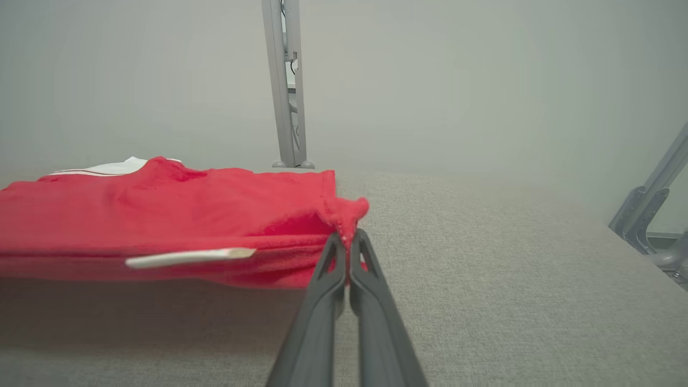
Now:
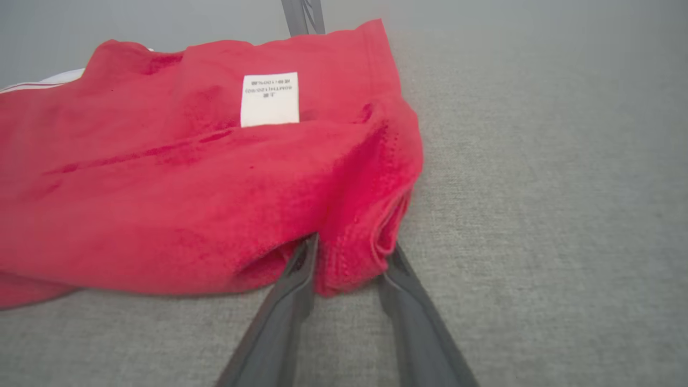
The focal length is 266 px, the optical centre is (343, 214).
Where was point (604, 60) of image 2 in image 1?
[448, 208]
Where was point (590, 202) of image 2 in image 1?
[413, 280]
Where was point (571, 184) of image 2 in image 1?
[406, 271]
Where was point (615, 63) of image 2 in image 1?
[453, 210]
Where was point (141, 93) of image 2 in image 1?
[170, 193]
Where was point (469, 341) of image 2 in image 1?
[340, 337]
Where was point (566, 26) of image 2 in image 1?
[436, 185]
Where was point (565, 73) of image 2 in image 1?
[424, 214]
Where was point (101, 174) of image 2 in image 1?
[148, 241]
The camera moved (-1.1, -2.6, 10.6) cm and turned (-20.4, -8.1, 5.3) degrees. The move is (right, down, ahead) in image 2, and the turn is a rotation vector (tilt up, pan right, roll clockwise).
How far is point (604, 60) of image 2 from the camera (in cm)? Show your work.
Same point in image 1: (448, 208)
Lens distortion: too large to triangulate
Depth by eye ~ 16.4 cm
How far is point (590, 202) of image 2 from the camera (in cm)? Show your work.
Same point in image 1: (413, 280)
Lens distortion: too large to triangulate
Depth by eye ~ 10.3 cm
